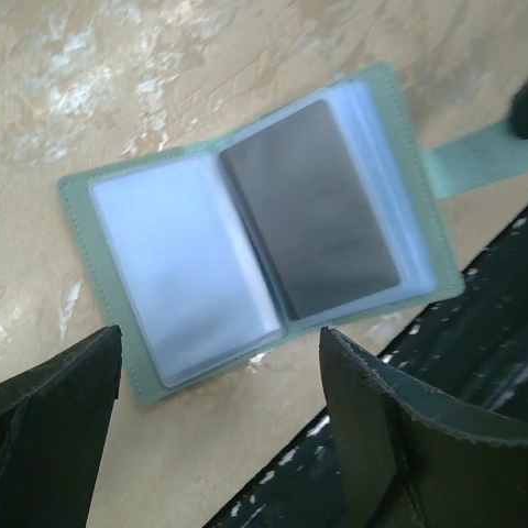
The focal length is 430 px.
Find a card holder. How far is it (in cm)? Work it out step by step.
Position in the image: (275, 230)
Opposite edges: (97, 291), (425, 176)
Apparent span = √((425 − 97)² + (291 − 176)²) = 348 px
Actual span ≈ 14.8 cm
Distance = focal length × actual span ÷ apparent span = 430 × 14.8 ÷ 348 = 18.3 cm
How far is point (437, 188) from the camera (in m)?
0.177
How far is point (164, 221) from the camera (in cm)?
19.0
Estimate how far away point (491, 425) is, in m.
0.070
